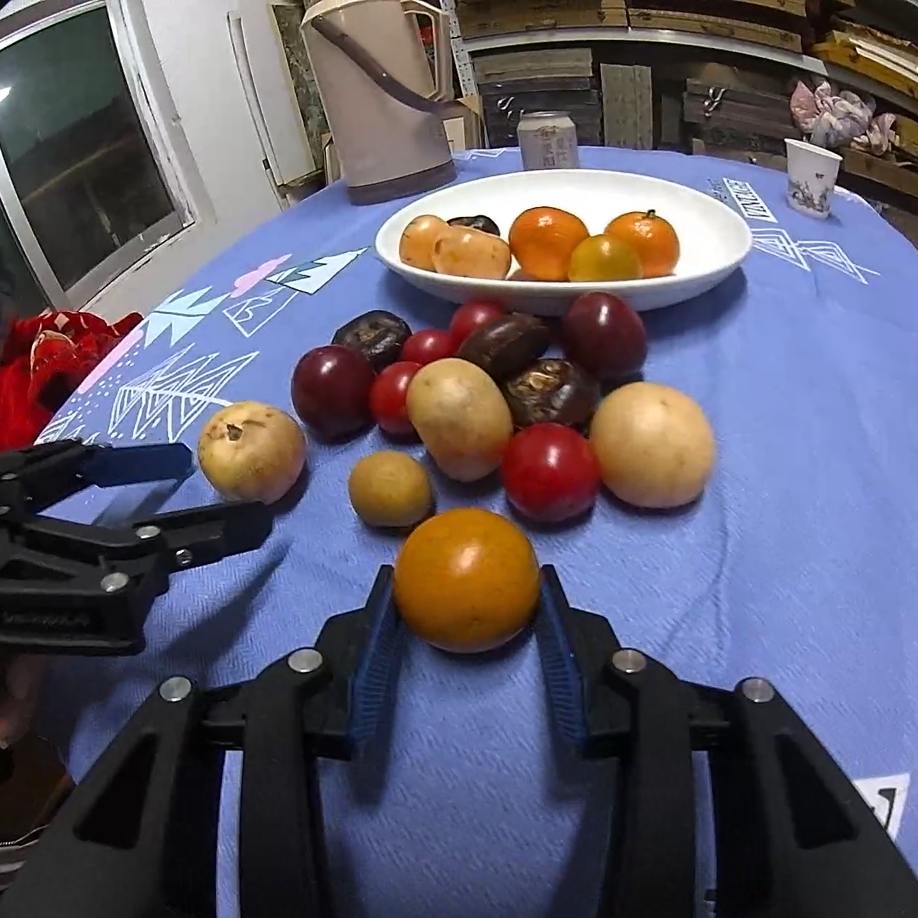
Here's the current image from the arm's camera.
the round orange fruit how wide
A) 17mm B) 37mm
B
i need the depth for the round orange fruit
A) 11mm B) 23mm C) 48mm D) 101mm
D
